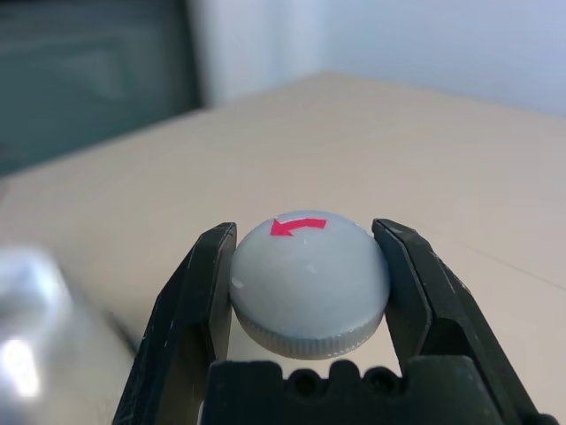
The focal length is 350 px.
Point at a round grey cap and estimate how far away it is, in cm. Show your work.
Position in the image: (309, 282)
Opposite edges: (230, 285), (389, 285)
Span in pixels = 389 - 230 = 159 px
Real span ~ 4.9 cm
Distance from the camera = focal length * real span / span in pixels = 350 * 4.9 / 159 = 10.8 cm
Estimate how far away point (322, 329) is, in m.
0.096
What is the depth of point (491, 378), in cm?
6.6
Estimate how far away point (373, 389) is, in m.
0.060
